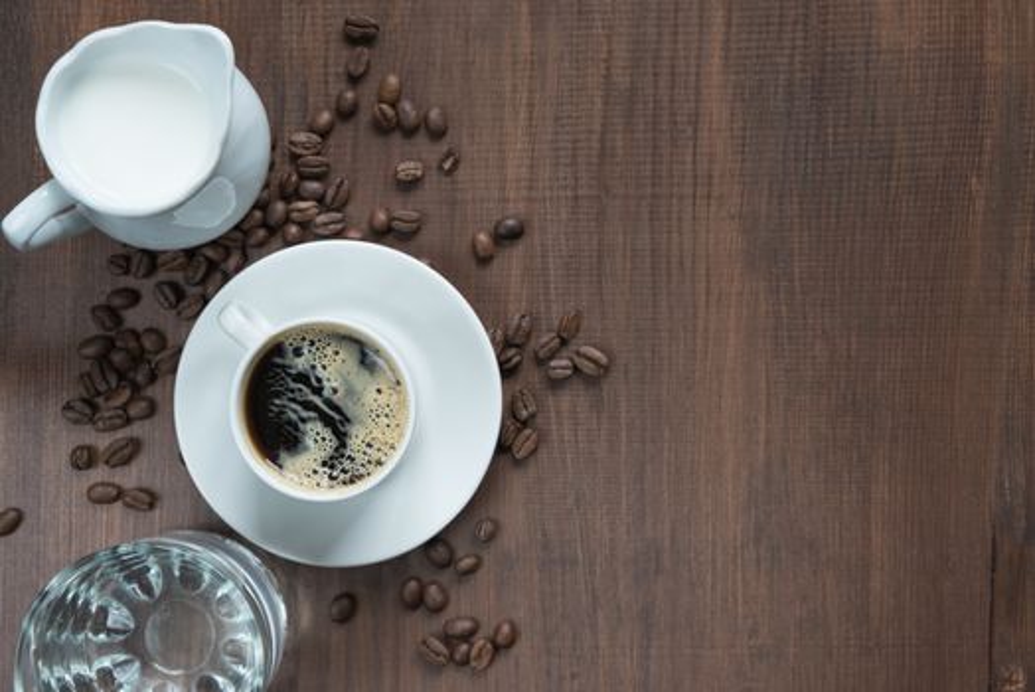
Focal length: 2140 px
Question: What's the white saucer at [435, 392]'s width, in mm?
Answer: Roughly 120 mm.

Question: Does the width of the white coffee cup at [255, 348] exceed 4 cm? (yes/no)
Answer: Yes.

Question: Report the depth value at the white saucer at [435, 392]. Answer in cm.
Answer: Roughly 79.3 cm.

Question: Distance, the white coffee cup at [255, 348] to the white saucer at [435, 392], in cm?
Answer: Roughly 7.3 cm.

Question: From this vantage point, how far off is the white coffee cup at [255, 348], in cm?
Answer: Roughly 75.9 cm.

